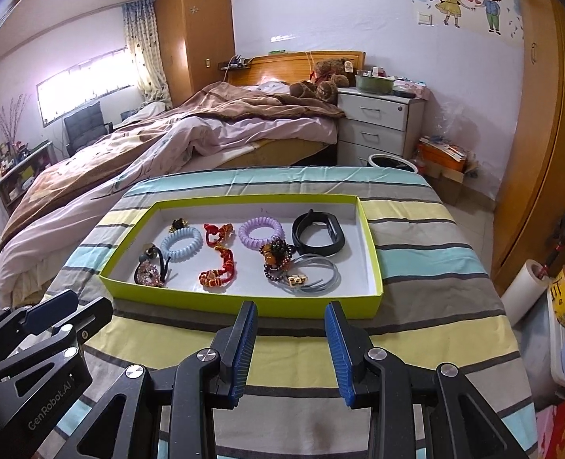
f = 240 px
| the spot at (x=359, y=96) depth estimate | 42.4 inches |
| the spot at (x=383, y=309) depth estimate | 7.7 inches |
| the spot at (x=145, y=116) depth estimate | 81.9 inches |
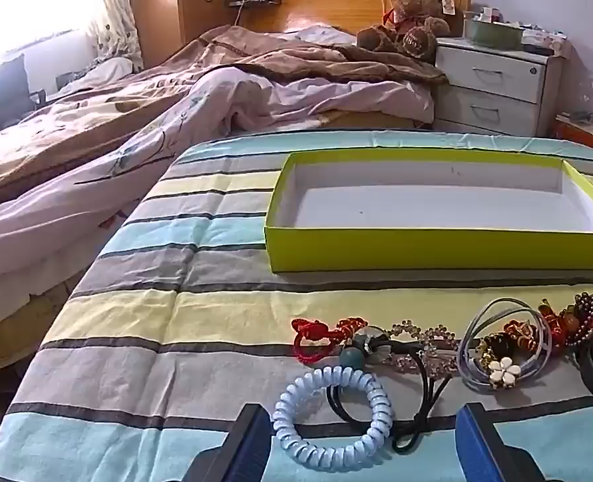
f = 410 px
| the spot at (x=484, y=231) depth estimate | 9.6 inches |
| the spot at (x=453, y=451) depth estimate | 6.1 inches |
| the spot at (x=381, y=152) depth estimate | 15.1 inches |
